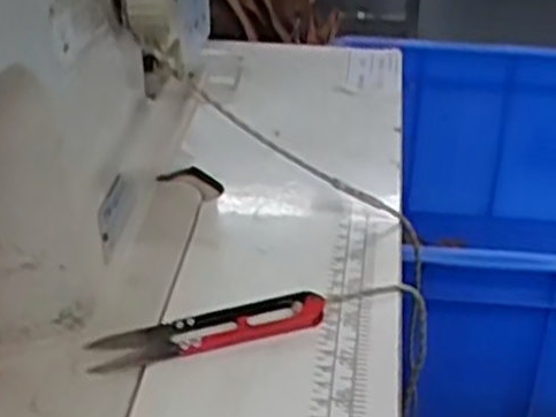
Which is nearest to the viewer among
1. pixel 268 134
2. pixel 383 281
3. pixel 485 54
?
pixel 383 281

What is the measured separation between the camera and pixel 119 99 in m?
0.436

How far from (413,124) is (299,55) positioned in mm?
264

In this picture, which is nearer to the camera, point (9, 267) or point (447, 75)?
point (9, 267)

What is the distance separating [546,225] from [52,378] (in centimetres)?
65.2

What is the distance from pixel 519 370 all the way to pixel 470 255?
111 millimetres

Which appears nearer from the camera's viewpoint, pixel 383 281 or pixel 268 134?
pixel 383 281

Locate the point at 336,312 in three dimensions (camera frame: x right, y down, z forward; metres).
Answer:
(0.028, 0.049, 0.418)

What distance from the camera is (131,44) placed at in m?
0.429

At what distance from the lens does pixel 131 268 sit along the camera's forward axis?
44.9 centimetres

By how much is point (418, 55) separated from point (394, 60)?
25.1 cm

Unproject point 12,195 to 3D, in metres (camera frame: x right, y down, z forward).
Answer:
(-0.107, -0.005, 0.362)

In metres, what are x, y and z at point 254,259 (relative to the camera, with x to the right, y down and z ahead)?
(-0.012, 0.026, 0.454)

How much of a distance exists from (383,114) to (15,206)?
11.03 inches

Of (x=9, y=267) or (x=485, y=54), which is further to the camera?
(x=485, y=54)

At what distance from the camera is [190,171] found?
0.518m

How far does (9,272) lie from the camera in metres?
0.381

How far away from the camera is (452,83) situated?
34.34 inches

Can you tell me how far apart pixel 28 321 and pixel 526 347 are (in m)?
0.350

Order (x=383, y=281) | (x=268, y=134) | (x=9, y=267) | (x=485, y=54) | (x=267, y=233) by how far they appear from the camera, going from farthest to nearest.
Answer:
1. (x=485, y=54)
2. (x=268, y=134)
3. (x=267, y=233)
4. (x=383, y=281)
5. (x=9, y=267)

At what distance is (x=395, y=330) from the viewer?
410 mm

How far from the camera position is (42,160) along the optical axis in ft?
1.195

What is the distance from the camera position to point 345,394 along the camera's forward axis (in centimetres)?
37.5
